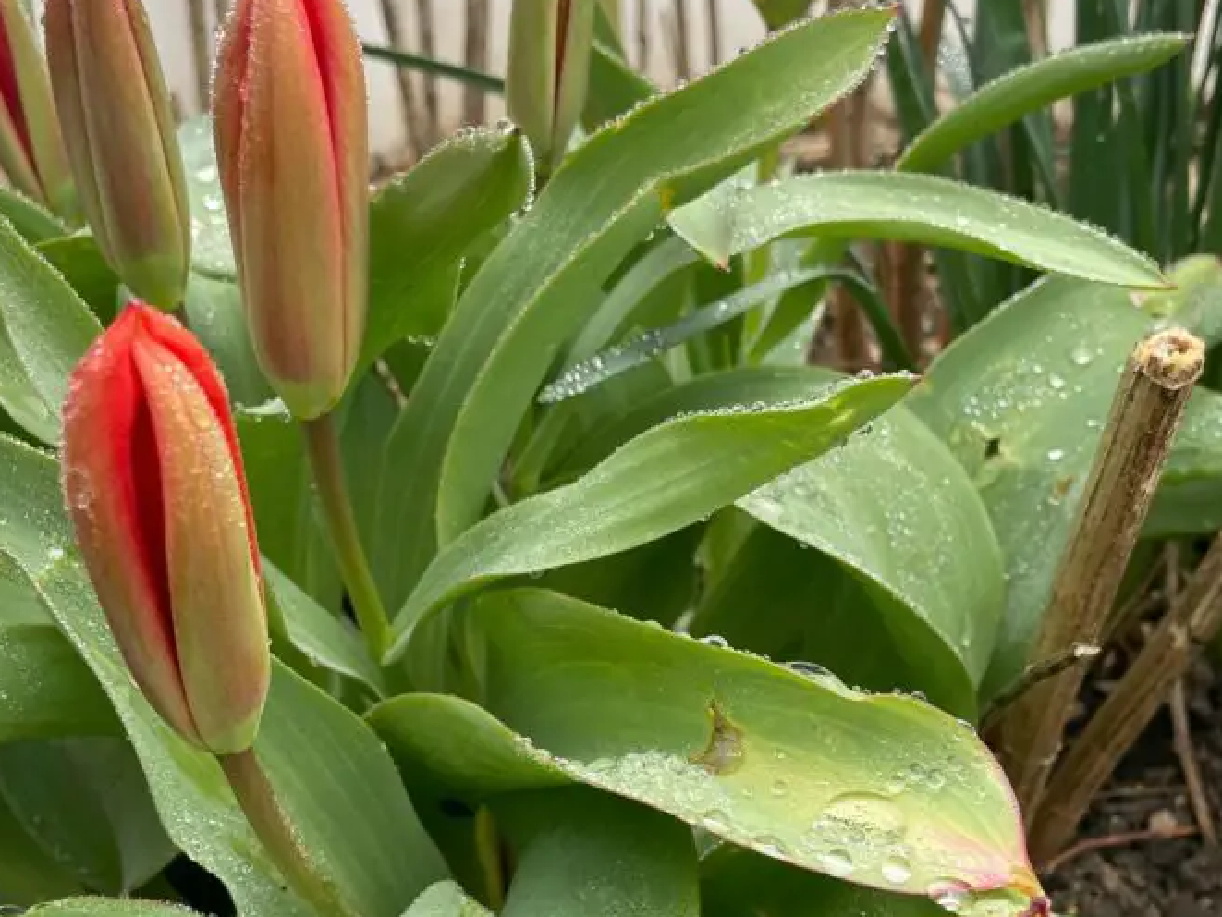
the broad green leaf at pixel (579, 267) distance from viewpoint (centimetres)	32
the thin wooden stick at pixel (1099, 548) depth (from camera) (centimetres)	33
